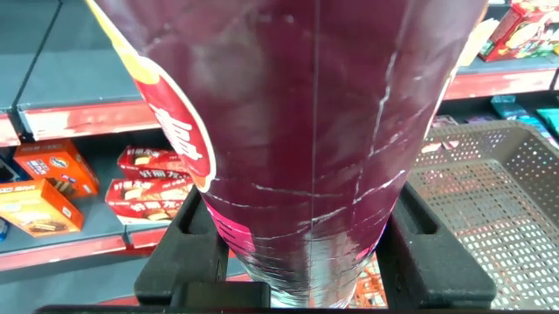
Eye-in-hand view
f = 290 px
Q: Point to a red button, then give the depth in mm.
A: not found
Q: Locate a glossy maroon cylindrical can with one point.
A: (306,122)
